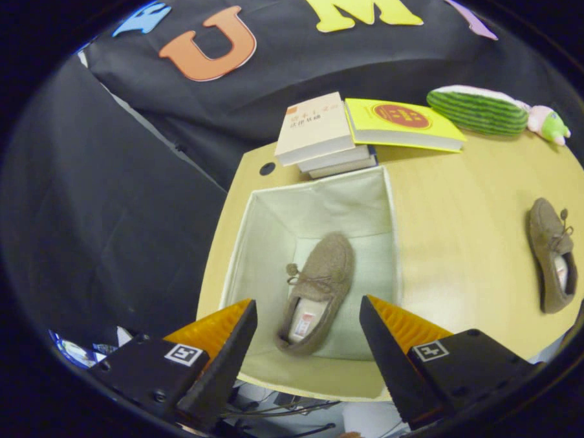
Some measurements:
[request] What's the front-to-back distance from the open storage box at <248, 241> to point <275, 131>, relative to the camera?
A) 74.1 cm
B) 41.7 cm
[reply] B) 41.7 cm
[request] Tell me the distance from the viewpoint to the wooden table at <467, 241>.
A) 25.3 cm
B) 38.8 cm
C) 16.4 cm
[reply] A) 25.3 cm
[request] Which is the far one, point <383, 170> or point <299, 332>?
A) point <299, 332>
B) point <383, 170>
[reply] A) point <299, 332>
